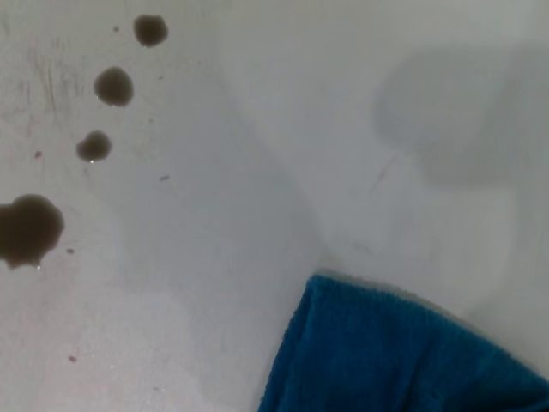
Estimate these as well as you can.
> please estimate depth for the droplets at column 112, row 87
The droplets at column 112, row 87 sits about 0.198 m away.
> distance from camera to the spot at pixel column 274, row 63?
0.202 m, roughly.
> If I'm looking through this camera, how far away is the spot at pixel column 158, row 243?
Roughly 0.194 m from the viewpoint.
> If I'm looking through this camera, how far away is the spot at pixel column 80, row 64?
Looks like 0.198 m.
> What's the camera's distance to the spot at pixel column 328, row 282?
It's about 0.194 m away.
> Measure the straight-line distance from the droplets at column 112, row 87 to the spot at pixel column 158, row 243.
It's about 0.062 m.
